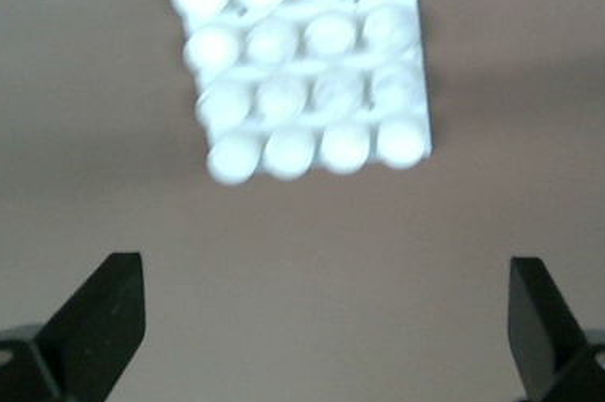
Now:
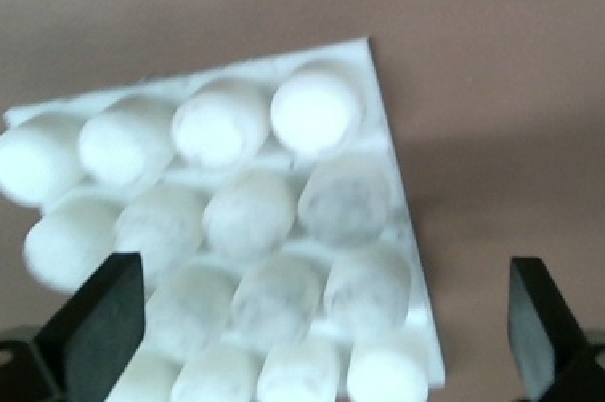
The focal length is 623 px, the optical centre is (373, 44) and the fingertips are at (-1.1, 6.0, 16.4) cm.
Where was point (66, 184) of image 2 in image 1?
[221, 8]
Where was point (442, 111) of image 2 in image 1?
out of view
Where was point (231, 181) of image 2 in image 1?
[321, 14]
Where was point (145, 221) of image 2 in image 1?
[267, 34]
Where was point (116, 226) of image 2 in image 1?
[249, 36]
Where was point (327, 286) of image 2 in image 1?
[372, 80]
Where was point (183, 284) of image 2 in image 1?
[281, 78]
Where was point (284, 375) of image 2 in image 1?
[340, 133]
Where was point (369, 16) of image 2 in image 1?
out of view
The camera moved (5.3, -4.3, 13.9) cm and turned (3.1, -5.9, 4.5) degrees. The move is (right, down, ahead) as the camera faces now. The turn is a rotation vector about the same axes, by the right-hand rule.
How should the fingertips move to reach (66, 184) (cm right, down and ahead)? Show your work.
In image 1: (221, 8)
Lens distortion: small
Without the rotation = (221, 8) rotated by (-3.1, 5.9, -4.5) degrees = (287, 51)
Disparity in x = 287 − 66 = 221 px
Pixels from centre = 287 − 373 = -86 px
Depth = (focal length × move right − pixels from centre × move ahead) ÷ disparity = (623 × 5.3 − (-86) × 13.9) ÷ 221 = (3301.9 − (-1195.4)) ÷ 221 = 4497.3 ÷ 221 = 20.3 cm
Right of the camera = (x − centre x) × depth ÷ focal length = (66 − 373) × 20.3 ÷ 623 = -10.0 cm
Down from the camera = (y − centre y) × depth ÷ focal length = (184 − 44) × 20.3 ÷ 623 = 4.6 cm
From the fingertips = (right, down, depth) − fingertips = (-10.0, 4.6, 20.3) − (-1.1, 6.0, 16.4) = (-8.9, -1.4, 3.9) cm
Would the fingertips close on that exact spot? no
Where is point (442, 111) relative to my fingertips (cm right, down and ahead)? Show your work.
In image 1: out of view, so can't triangulate
Estimated depth ≈ 20.1 cm
Right of the camera = (x − centre x) × depth ÷ focal length = (442 − 373) × 20.1 ÷ 623 = 2.2 cm
Down from the camera = (y − centre y) × depth ÷ focal length = (111 − 44) × 20.1 ÷ 623 = 2.2 cm
From the fingertips = (right, down, depth) − fingertips = (2.2, 2.2, 20.1) − (-1.1, 6.0, 16.4) = (3.3, -3.8, 3.7) cm
Would the fingertips close on that exact spot? no
